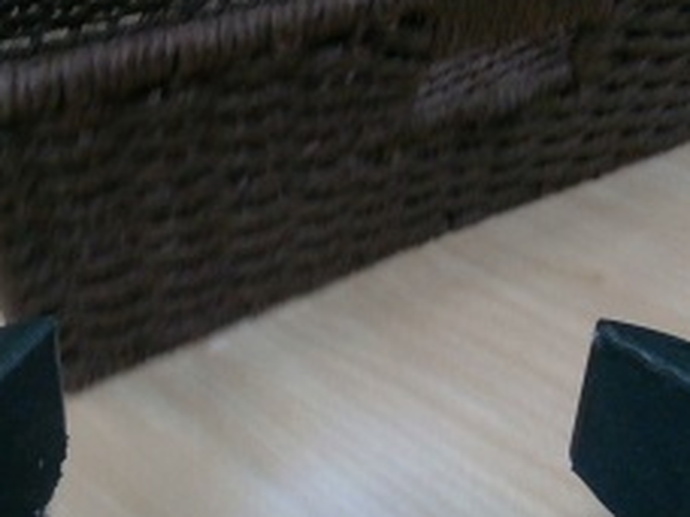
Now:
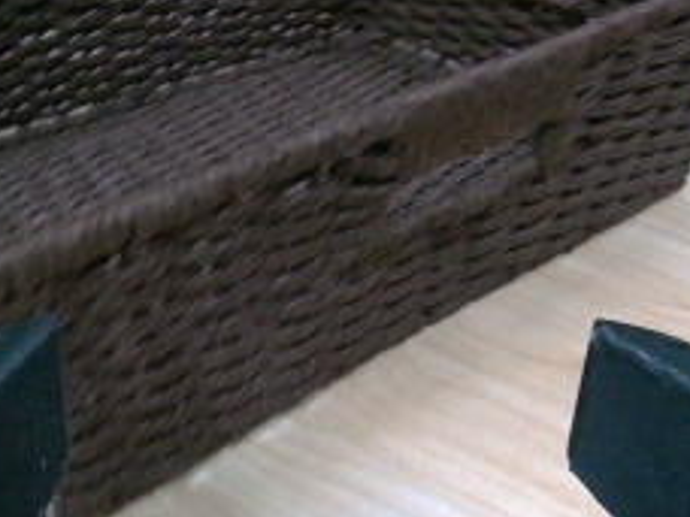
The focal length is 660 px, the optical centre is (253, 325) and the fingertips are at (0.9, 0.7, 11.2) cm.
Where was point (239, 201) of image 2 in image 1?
[276, 50]
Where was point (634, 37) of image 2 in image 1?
out of view
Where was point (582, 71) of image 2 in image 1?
out of view
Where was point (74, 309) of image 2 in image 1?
[115, 139]
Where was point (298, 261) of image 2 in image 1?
[327, 130]
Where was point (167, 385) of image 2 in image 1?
[195, 238]
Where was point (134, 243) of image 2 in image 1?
[176, 78]
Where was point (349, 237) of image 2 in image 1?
[378, 114]
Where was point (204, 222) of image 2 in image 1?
[241, 68]
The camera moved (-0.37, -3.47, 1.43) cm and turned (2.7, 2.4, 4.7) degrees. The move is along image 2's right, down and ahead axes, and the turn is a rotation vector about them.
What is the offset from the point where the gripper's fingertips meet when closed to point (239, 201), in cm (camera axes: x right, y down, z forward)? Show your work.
In image 1: (276, 50)
Lens distortion: small
Without the rotation = (276, 50) rotated by (-2.7, -2.4, -4.7) degrees = (227, 86)
Shift in y = 86 − 201 = -115 px
Pixels from centre = 86 − 325 = -239 px
Depth = (focal length × move down − pixels from centre × move ahead) / shift = (660 × (-3.47) − (-239) × 1.43) / (-115) = (-2290.2 − (-341.77)) / (-115) = -1948.43 / (-115) = 16.9 cm
Right of the camera = (x − centre x) × depth / focal length = (239 − 253) × 16.9 / 660 = -0.4 cm
Down from the camera = (y − centre y) × depth / focal length = (201 − 325) × 16.9 / 660 = -3.2 cm
Offset = (right, down, depth) − fingertips = (-0.4, -3.2, 16.9) − (0.9, 0.7, 11.2) = (-1.3, -3.9, 5.7) cm
Between the fingers? no
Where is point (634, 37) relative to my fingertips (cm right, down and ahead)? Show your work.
In image 1: out of view, so can't triangulate
Depth ≈ 23.1 cm
Right of the camera ≈ 13.5 cm
Down from the camera ≈ -10.2 cm
Offset = (right, down, depth) − fingertips = (13.5, -10.2, 23.1) − (0.9, 0.7, 11.2) = (12.6, -10.9, 11.9) cm
Between the fingers? no
